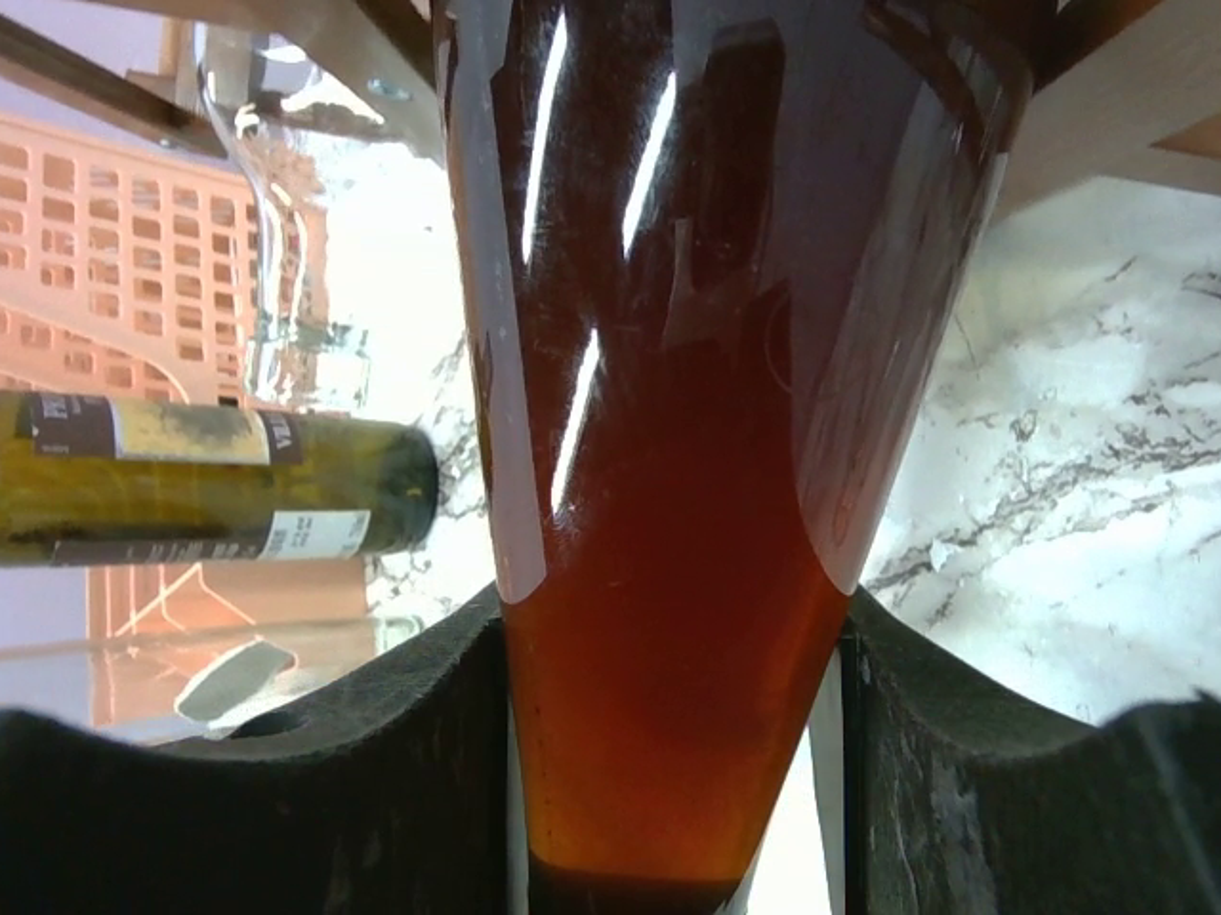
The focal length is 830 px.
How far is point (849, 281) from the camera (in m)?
0.076
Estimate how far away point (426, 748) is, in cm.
7.4
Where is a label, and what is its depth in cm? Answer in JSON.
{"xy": [79, 427], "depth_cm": 33.3}
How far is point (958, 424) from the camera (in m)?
0.233
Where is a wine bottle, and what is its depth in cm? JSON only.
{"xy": [52, 477], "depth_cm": 32.6}
